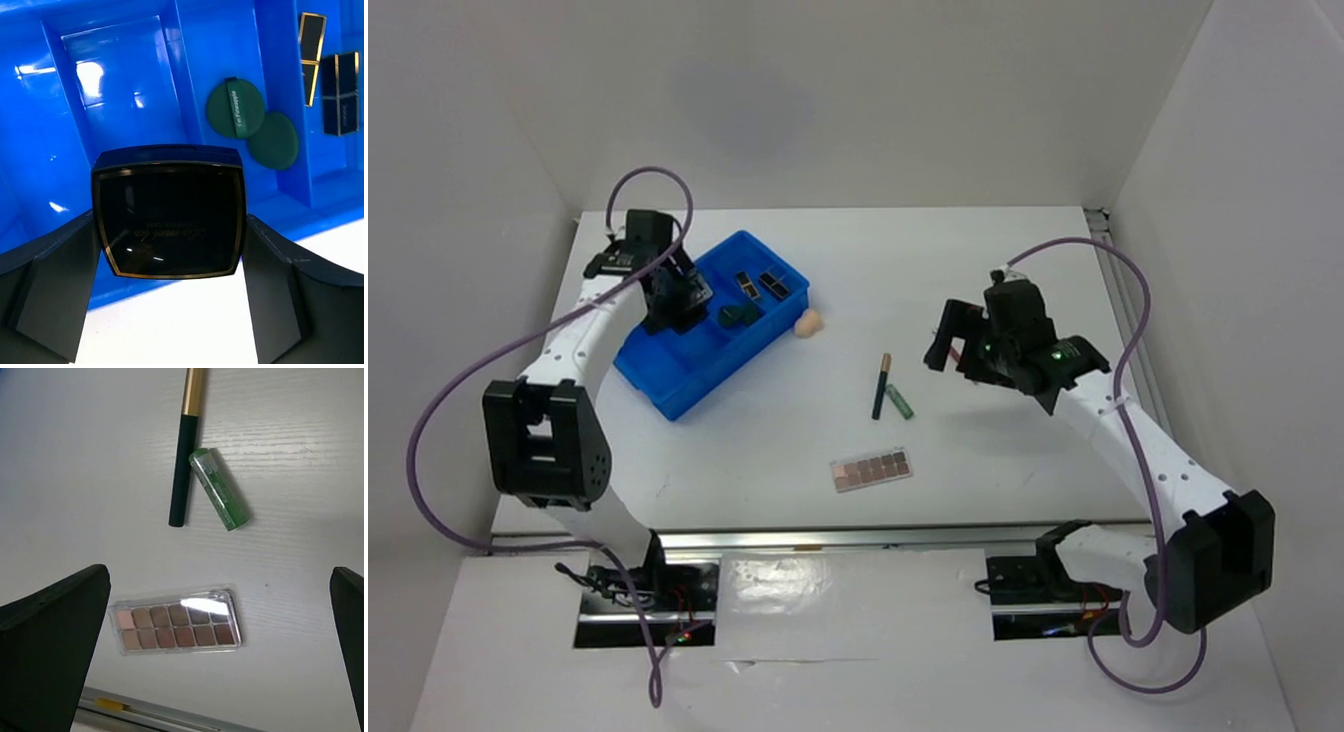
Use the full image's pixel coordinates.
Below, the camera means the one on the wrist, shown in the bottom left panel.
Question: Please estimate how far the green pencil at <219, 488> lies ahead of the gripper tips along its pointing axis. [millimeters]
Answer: Roughly 133 millimeters.

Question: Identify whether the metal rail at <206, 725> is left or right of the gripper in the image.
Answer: Left.

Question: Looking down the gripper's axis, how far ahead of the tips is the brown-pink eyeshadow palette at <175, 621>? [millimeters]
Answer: Roughly 77 millimeters.

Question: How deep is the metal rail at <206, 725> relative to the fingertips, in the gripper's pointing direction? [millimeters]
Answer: Roughly 9 millimeters.

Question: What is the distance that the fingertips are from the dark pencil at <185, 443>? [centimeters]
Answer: Roughly 18.3 centimeters.

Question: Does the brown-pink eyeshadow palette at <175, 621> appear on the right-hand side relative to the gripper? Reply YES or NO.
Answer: NO.

